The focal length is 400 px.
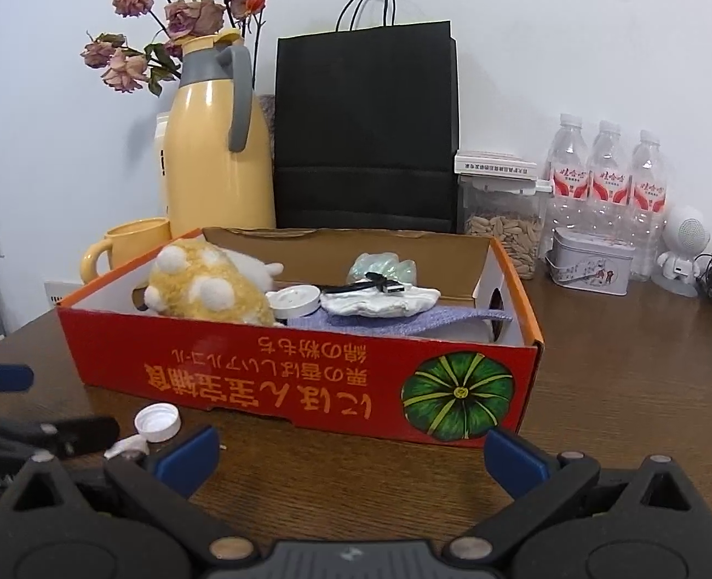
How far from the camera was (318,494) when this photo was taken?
0.614 feet

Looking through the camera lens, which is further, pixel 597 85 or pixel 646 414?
pixel 597 85

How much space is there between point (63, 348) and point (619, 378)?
0.517 metres

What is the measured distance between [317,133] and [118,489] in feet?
1.764

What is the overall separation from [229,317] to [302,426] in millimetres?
78

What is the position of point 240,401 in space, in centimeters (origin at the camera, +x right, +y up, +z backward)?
(-7.1, -6.7, -23.6)

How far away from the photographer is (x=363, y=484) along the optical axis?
19.4cm

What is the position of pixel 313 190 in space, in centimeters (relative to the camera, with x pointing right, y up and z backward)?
(-5.9, 14.0, -56.5)

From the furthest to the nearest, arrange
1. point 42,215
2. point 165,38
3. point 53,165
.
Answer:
point 42,215 > point 53,165 > point 165,38

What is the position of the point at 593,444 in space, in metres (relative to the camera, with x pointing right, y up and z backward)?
(0.150, -0.093, -0.211)

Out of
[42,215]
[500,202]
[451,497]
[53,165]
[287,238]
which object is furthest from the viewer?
[42,215]

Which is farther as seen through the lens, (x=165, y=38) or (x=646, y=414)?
(x=165, y=38)

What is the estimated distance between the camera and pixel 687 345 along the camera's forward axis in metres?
0.323

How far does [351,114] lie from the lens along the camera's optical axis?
0.513 meters

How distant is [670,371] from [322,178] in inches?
18.99

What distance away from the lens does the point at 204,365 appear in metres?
0.230

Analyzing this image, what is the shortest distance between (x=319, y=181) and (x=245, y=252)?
0.169m

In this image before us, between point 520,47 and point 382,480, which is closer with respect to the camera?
point 382,480

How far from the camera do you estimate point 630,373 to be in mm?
283

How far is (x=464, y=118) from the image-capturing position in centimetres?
56.9

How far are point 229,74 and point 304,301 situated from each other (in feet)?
1.063

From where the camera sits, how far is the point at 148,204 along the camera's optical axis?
0.811m

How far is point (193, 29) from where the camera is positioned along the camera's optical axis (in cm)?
43.5
